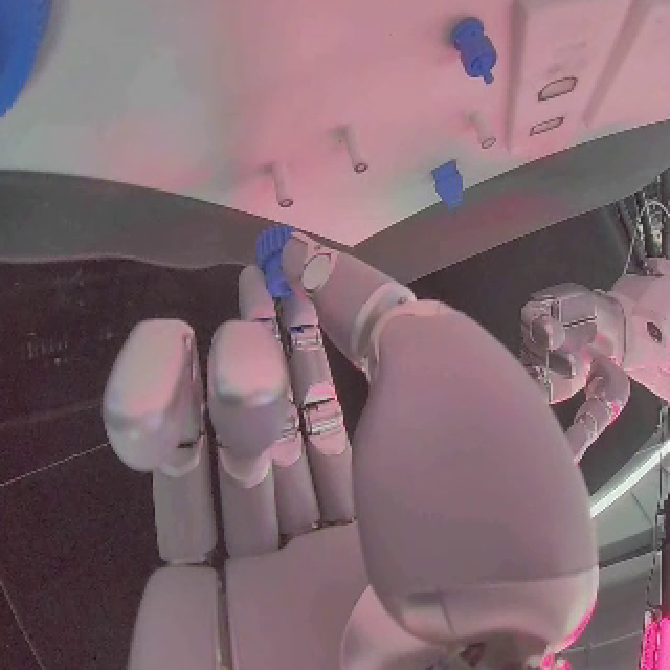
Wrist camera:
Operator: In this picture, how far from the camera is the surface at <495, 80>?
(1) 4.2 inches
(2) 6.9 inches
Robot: 1
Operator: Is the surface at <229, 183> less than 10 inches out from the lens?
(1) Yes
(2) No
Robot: 1
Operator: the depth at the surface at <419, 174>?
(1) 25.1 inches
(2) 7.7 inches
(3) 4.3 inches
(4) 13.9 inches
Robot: 2
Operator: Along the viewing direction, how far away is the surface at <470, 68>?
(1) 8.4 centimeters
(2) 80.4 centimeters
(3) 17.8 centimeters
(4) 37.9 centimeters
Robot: 1
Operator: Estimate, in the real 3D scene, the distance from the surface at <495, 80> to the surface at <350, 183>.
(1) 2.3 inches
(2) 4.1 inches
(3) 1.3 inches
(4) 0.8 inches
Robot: 2
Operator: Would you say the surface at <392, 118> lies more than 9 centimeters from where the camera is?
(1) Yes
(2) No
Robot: 1
